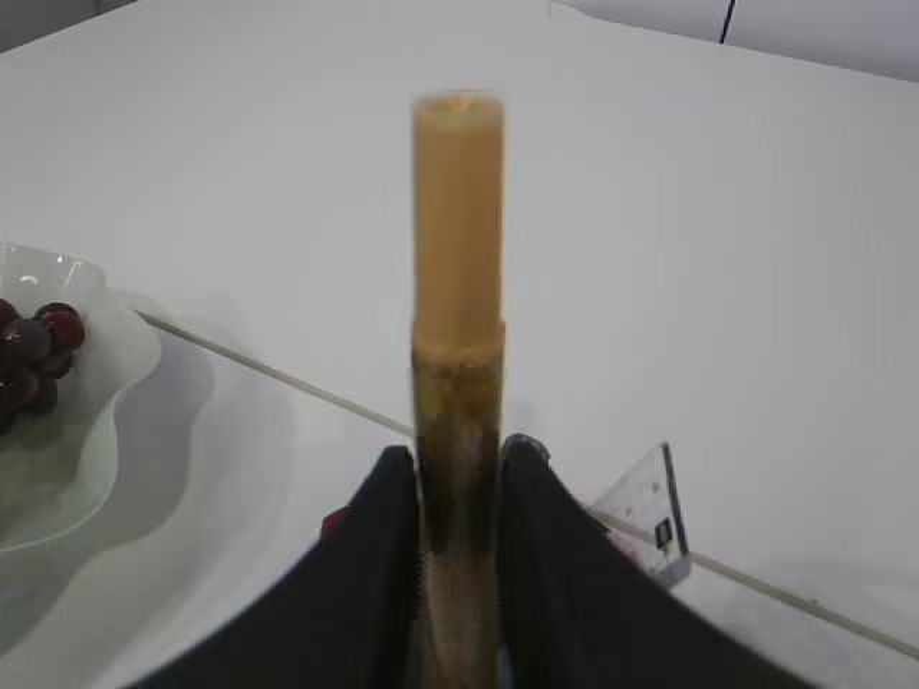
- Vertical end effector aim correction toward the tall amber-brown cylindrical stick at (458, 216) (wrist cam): up
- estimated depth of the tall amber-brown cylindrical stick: 9.2 centimeters
